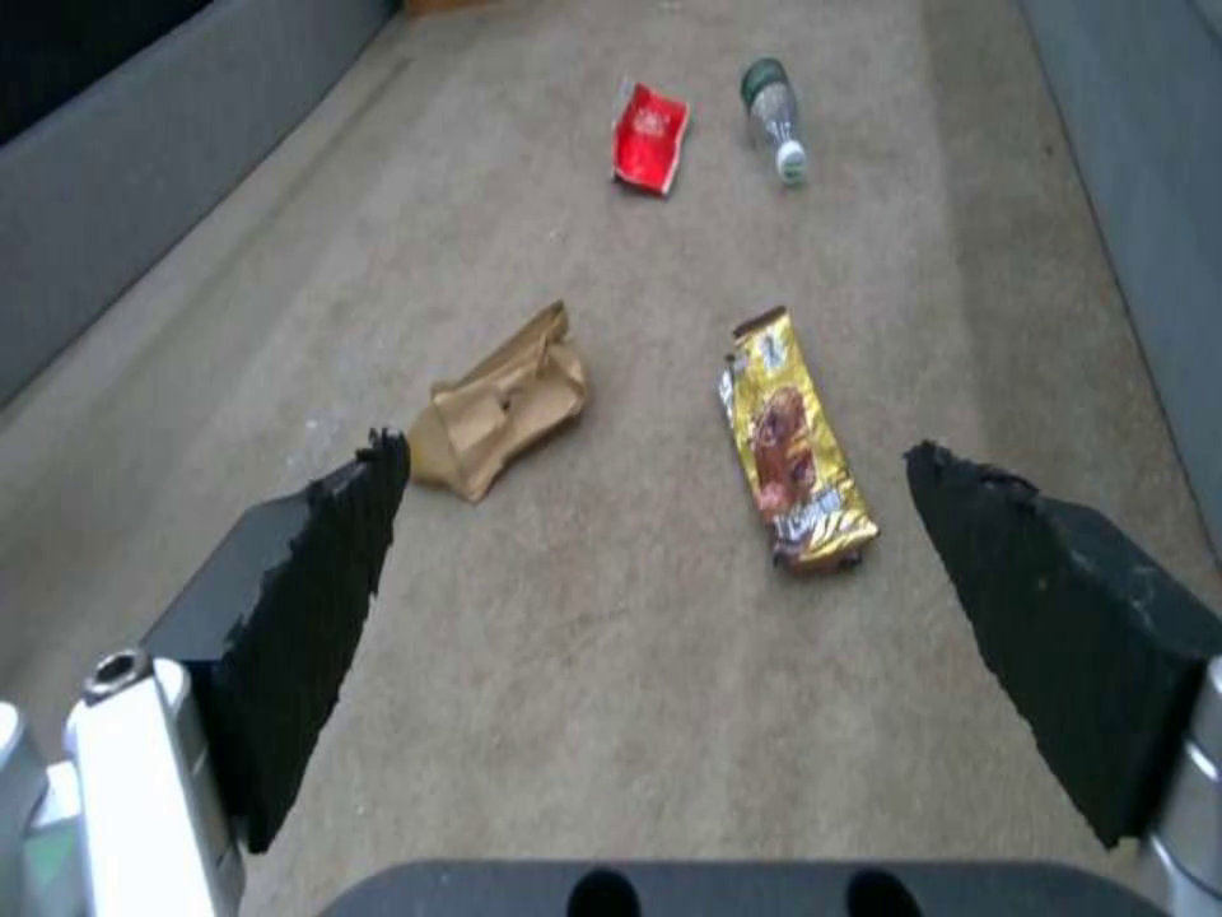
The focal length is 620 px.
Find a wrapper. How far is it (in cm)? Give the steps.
Location: (797, 441)
Edges: (738, 326), (835, 565)
Size in the image = √((835 − 738)² + (565 − 326)²) = 258 px
Actual size ≈ 20.1 cm
Depth = focal length × actual size ÷ size in the image = 620 × 20.1 ÷ 258 = 48.3 cm
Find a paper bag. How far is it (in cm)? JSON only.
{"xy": [504, 405], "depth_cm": 54.8}
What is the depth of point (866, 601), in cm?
41.9
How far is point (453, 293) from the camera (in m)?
0.743
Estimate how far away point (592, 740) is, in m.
0.404
